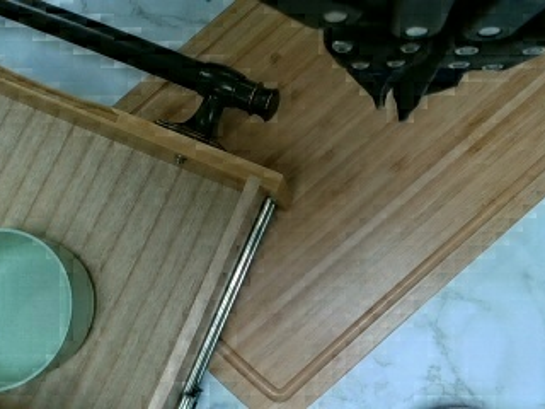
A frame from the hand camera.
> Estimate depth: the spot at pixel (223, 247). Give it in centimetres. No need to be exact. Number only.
32
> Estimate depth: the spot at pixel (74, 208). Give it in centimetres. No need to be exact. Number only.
43
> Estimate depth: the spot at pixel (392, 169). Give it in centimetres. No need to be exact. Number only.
42
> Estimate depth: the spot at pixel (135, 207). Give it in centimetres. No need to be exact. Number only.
42
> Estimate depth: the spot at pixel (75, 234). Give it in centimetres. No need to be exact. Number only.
43
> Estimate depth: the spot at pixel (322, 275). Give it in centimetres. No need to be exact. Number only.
42
